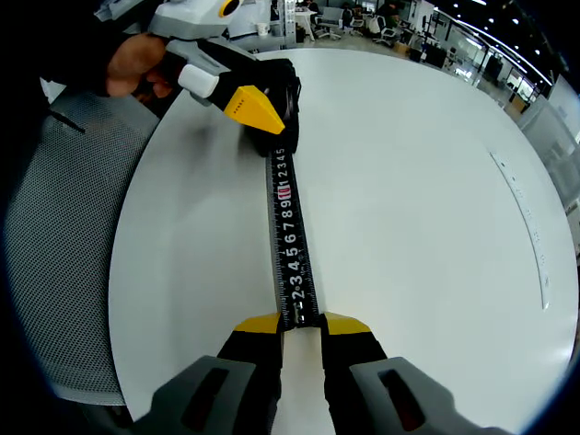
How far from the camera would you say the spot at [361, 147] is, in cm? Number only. 19.2
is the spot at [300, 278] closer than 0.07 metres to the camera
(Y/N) N
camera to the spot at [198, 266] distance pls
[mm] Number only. 145
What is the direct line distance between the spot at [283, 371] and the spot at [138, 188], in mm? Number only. 255
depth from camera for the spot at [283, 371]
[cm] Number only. 10.6
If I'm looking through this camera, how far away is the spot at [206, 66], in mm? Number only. 113
